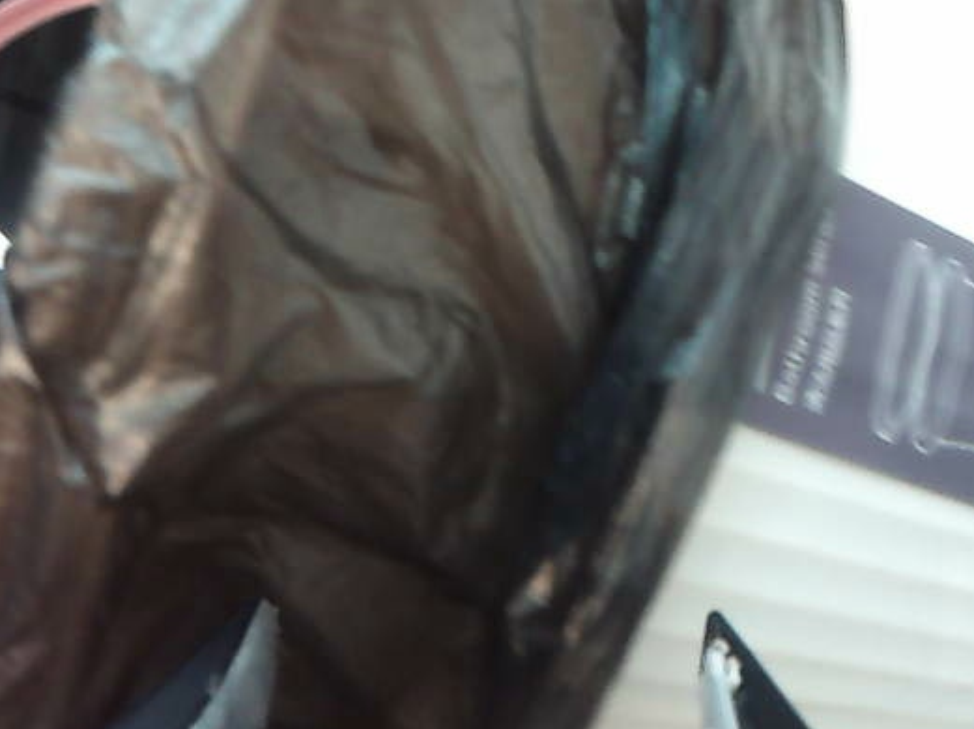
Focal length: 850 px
[request] how far forward must the claw go to be level with the black garbage bag at (427, 204)
Report lengths in centimetres.
[reply] Roughly 2.0 cm
[request] Robot, how far up or down in your own frame do you need to shift to line up with the black garbage bag at (427, 204)? Report lengths in centimetres.
[reply] 4.3 cm up
[request] How far should you strafe to line up with the black garbage bag at (427, 204)? Report lengths in centimetres.
[reply] 0.6 cm left
